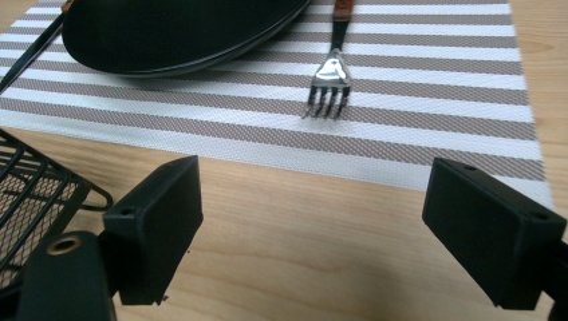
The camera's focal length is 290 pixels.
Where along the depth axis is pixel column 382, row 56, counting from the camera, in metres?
~0.190 m
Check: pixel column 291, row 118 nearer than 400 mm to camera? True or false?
true
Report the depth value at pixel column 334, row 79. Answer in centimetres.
~18.2 cm
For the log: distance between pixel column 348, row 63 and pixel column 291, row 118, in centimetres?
~5.7 cm
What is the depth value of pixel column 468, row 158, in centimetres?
~14.4 cm
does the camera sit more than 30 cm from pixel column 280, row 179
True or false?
false
